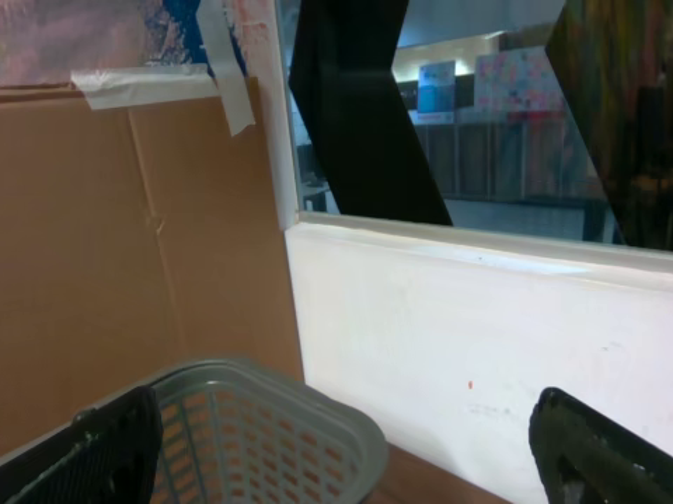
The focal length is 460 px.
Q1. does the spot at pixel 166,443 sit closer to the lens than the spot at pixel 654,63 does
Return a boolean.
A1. false

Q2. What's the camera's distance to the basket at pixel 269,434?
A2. 19.5 inches

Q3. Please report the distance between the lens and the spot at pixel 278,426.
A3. 18.9 inches

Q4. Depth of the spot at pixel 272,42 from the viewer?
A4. 28.4 inches

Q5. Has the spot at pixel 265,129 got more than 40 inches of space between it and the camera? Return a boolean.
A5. false

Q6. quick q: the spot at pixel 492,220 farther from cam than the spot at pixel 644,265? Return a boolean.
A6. true

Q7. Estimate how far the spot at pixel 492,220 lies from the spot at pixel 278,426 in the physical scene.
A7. 14.0 inches

